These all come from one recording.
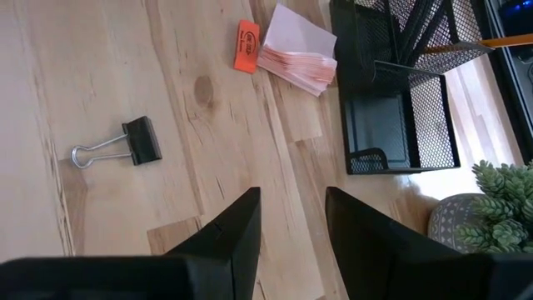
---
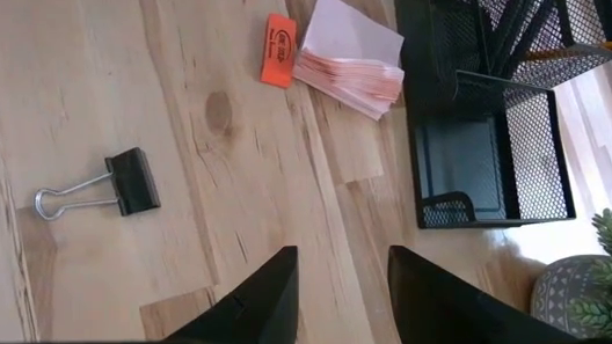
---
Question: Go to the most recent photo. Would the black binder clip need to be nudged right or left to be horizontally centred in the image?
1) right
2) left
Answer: 1

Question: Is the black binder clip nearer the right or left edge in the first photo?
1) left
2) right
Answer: 1

